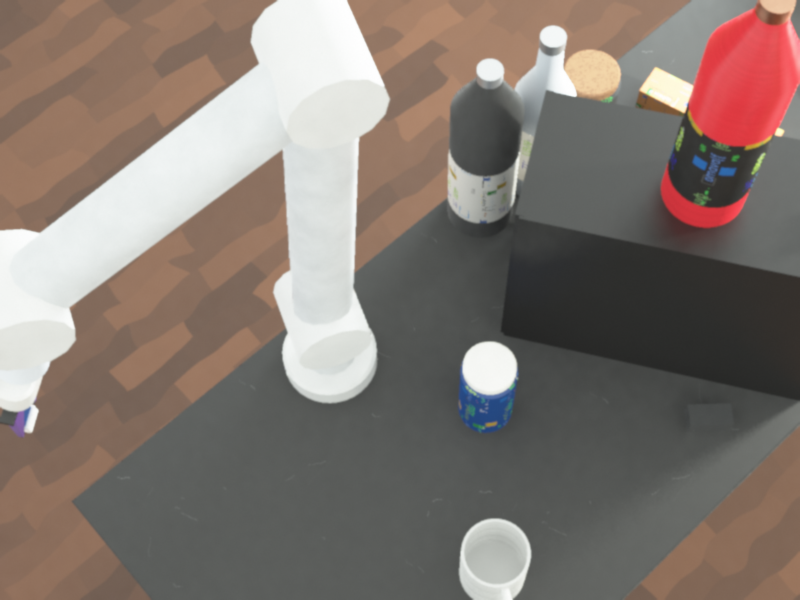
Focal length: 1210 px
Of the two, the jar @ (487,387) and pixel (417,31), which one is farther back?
Pixel (417,31)
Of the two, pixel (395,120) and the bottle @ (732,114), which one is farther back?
Pixel (395,120)
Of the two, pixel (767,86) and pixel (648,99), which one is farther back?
Pixel (648,99)
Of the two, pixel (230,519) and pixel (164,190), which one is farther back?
Pixel (230,519)
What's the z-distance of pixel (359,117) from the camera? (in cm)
Approximately 101 centimetres
